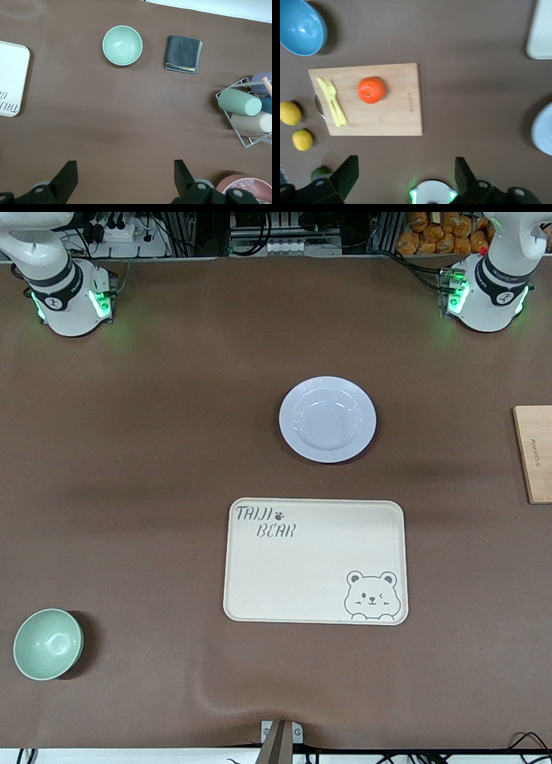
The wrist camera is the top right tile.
The wooden cutting board at (395,114) sits 37.1 cm from the gripper's fingertips.
In its own frame, the gripper should go toward the orange at (371,90) by 11.3 cm to the left and 7.4 cm up.
